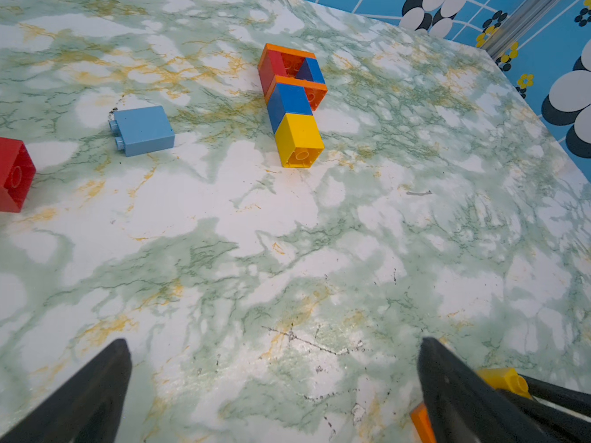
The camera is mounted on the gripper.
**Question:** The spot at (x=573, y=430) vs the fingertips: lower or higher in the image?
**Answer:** Lower

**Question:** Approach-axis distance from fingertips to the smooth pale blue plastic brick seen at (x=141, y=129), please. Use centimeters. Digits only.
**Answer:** 17.0

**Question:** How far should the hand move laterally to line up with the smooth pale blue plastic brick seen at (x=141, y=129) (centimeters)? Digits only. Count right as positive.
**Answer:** -10.2

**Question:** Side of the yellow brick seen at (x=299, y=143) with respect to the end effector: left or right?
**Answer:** right

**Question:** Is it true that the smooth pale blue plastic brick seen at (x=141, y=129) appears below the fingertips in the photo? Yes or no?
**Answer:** No

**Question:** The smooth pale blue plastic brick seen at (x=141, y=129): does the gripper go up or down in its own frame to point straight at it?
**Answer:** up

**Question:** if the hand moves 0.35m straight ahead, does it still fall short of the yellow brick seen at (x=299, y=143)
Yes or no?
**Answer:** No

